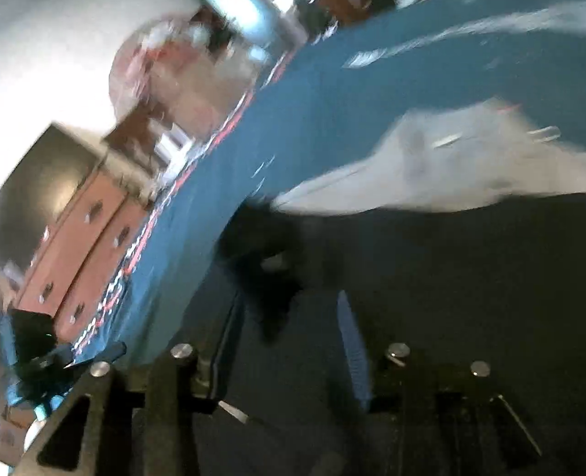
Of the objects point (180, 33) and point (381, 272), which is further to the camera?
point (180, 33)

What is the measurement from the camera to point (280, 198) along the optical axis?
1.192 feet

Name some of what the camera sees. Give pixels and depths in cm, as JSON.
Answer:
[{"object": "brown dresser", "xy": [83, 250], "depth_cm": 100.3}, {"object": "garment", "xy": [498, 282], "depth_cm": 13.5}]

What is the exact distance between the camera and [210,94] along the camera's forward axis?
4.837ft

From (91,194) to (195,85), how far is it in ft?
2.88

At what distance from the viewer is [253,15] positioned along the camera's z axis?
185.7 cm

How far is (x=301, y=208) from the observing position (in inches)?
12.63

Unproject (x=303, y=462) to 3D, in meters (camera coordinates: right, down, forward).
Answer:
(0.008, 0.154, 0.147)

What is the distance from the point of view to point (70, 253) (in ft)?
3.16

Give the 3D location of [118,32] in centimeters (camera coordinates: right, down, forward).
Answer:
(-130.3, -153.6, 136.1)

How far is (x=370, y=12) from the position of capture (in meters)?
1.04

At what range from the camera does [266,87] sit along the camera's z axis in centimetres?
89.1

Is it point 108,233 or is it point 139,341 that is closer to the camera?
point 139,341

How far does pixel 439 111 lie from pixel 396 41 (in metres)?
0.37

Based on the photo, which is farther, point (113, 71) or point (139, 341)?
point (113, 71)

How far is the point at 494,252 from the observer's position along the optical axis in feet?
0.48

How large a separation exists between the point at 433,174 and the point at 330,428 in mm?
219

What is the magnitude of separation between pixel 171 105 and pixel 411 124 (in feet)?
5.42
